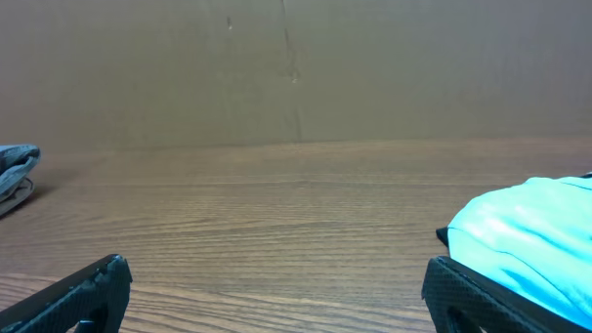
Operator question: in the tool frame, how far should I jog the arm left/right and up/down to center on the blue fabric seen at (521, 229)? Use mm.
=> 238 mm right and 122 mm down
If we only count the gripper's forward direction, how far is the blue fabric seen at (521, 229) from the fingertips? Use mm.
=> 179 mm
